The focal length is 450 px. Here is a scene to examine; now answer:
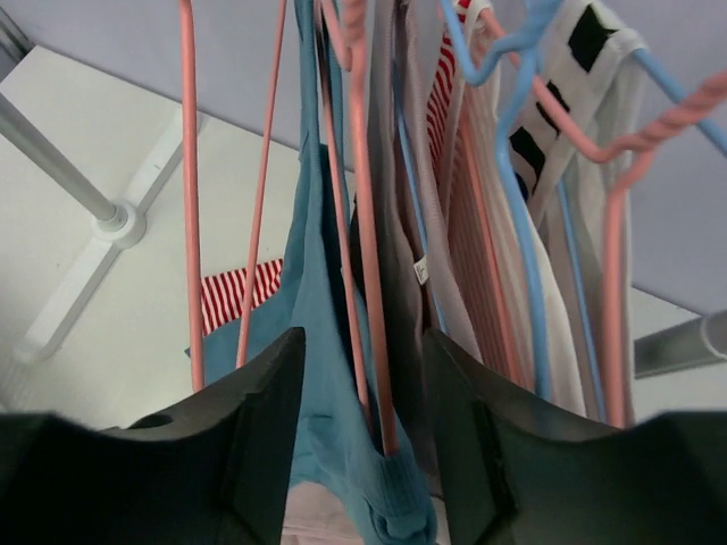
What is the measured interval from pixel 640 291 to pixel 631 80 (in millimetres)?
471

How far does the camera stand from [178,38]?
510 millimetres

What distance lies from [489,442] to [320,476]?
406 millimetres

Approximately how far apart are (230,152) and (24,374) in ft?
1.199

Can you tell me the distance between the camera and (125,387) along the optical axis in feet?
1.651

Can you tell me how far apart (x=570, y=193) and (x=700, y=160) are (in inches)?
8.89

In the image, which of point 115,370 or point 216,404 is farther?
point 115,370

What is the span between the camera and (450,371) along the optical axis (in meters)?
0.104

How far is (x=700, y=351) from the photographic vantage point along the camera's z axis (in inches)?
7.58

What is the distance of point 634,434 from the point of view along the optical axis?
36 mm

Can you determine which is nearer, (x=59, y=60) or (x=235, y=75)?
(x=235, y=75)

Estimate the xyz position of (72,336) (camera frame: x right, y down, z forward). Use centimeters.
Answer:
(-34.9, 7.0, 51.9)

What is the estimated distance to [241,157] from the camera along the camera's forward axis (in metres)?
0.612

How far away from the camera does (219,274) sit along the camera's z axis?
1.797 feet

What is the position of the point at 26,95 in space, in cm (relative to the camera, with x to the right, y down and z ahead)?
(-49.0, -26.0, 63.1)

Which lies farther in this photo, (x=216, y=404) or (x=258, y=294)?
(x=258, y=294)

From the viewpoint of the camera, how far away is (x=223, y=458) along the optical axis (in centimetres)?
6.5
